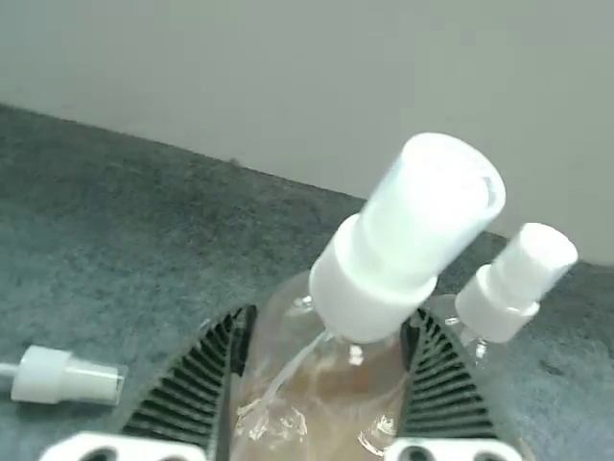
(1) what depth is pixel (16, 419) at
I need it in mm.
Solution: 188mm
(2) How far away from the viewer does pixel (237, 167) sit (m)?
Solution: 0.36m
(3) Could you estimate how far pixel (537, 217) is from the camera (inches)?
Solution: 15in
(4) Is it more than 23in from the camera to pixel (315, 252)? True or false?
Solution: False
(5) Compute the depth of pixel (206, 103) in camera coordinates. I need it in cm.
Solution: 33cm
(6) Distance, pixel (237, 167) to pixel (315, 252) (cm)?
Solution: 11cm
